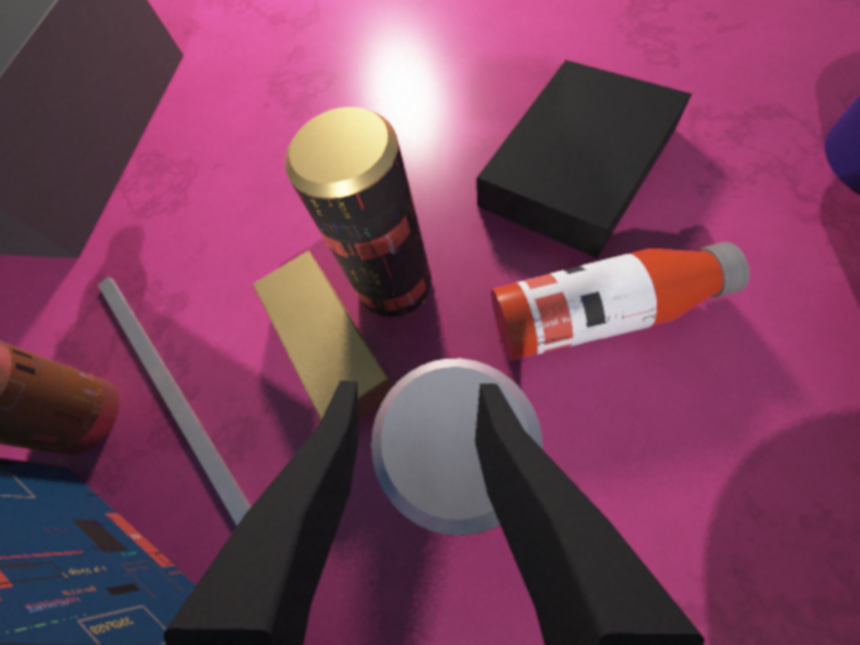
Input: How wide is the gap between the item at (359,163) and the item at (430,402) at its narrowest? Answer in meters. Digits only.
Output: 0.083
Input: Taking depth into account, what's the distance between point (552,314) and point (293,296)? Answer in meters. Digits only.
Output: 0.159
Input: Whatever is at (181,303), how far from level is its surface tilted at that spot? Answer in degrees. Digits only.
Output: 0
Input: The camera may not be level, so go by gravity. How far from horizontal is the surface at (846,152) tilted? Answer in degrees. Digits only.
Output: 90
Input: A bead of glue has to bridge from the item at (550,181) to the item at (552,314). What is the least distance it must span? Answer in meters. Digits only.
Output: 0.016
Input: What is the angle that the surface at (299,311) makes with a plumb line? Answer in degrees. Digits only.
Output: 90
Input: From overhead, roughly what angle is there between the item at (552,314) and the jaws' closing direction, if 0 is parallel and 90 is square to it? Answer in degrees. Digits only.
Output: 12
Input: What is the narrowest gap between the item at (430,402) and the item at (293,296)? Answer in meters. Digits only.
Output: 0.039
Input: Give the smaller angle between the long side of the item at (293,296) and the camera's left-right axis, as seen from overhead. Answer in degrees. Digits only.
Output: 57
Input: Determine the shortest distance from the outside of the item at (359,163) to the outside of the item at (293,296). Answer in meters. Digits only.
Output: 0.012
